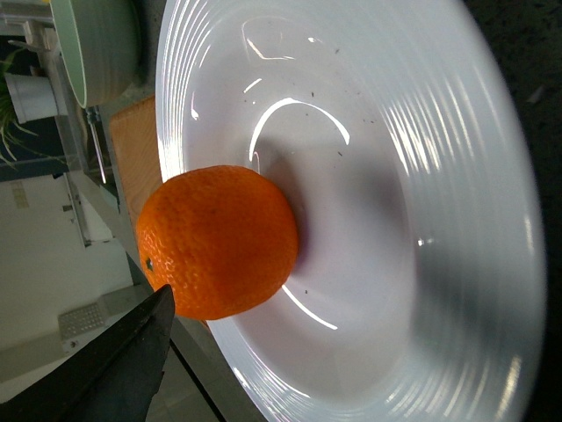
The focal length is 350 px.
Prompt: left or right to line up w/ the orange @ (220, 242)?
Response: Left.

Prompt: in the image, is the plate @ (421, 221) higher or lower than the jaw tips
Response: Higher.

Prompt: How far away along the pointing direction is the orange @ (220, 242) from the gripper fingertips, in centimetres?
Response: Approx. 4.0cm.

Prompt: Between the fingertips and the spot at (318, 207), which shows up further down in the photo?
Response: The fingertips.

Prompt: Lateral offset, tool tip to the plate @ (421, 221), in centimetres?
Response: Right: 2.6cm.

